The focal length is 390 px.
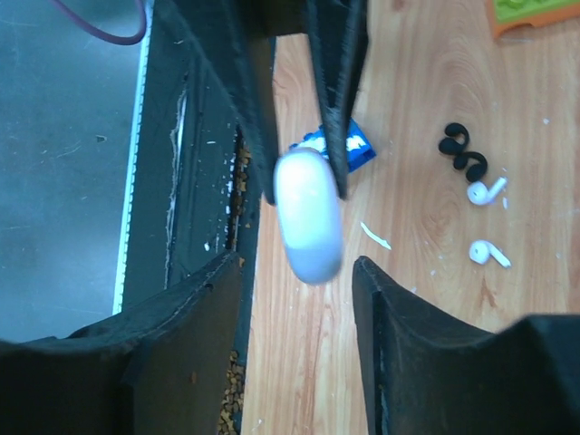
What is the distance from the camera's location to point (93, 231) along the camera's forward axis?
1.453ft

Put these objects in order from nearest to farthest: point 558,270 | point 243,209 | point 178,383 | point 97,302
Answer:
point 178,383
point 558,270
point 243,209
point 97,302

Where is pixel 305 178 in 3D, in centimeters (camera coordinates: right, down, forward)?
(0.6, -1.4, 13.5)

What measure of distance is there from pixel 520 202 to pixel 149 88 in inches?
14.94

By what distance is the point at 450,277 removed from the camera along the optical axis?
309mm

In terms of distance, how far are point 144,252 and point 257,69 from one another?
0.317 metres

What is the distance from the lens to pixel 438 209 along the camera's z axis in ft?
1.036

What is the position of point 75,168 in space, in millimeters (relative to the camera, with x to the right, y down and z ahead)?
(-246, -57, 459)

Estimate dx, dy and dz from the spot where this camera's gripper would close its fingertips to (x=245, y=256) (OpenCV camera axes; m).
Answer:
(-0.047, 0.022, 0.246)

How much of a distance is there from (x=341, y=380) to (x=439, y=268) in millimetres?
129

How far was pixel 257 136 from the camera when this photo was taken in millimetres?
147

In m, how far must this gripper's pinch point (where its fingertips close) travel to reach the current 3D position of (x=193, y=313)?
0.063

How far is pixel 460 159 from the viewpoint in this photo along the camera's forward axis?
30.3cm

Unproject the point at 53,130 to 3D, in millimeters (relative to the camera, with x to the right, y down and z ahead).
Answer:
(-281, -104, 475)

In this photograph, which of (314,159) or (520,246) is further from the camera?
(520,246)

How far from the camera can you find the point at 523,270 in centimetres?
29.0

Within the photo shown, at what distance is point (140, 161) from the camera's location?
0.424m

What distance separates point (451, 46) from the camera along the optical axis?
31.9 cm

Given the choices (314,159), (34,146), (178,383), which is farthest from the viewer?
(34,146)

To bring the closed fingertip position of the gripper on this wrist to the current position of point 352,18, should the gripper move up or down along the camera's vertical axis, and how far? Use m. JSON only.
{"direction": "up", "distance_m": 0.080}

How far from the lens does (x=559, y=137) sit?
11.28 inches

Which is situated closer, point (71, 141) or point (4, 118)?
point (71, 141)

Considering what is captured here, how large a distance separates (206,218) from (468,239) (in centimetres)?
24.5

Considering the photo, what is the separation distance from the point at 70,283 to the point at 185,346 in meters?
0.439

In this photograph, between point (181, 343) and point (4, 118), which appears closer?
point (181, 343)

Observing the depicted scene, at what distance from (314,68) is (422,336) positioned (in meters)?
0.098

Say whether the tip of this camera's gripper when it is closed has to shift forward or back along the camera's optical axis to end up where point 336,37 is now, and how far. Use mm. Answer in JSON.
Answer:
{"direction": "back", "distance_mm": 24}
